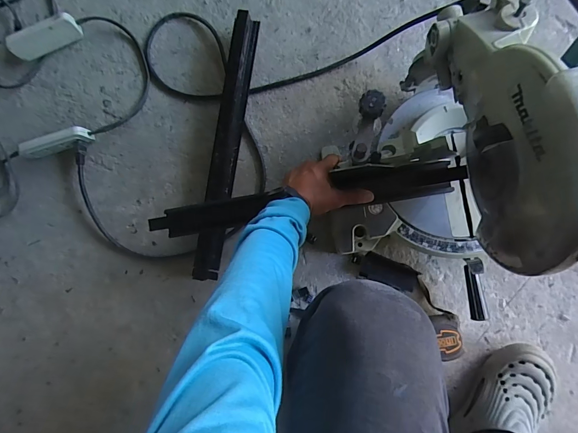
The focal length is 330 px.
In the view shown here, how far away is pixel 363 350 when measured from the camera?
0.270 meters

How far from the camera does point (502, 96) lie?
1.275 ft

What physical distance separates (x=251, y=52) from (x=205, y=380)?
65.6 cm

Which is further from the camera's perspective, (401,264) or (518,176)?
(401,264)

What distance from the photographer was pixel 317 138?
69.9 cm

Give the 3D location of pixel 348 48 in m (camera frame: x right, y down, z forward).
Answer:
(0.125, -0.351, 0.704)

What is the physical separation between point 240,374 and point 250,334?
3.6 cm

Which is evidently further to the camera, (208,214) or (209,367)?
(208,214)

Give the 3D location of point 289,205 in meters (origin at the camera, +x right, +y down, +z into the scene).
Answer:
(0.000, -0.015, 0.485)

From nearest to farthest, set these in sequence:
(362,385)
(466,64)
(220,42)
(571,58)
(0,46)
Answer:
(362,385), (571,58), (466,64), (220,42), (0,46)

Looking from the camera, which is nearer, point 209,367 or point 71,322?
point 209,367

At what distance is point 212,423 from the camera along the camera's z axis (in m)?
0.226

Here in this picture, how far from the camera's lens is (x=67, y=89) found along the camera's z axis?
31.42 inches

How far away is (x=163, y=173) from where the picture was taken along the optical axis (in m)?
0.753

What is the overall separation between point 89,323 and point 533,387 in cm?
87.4

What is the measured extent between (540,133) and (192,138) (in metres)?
0.623

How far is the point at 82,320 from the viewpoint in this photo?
0.746m

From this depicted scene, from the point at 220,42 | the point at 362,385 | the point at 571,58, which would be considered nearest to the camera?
the point at 362,385

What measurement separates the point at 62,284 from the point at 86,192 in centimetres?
21.3

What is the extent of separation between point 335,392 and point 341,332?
1.87 inches

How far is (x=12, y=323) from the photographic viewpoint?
29.14 inches

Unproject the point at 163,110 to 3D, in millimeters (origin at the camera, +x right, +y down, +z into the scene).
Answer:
(-286, -241, 761)

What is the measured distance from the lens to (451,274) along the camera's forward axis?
2.130 ft
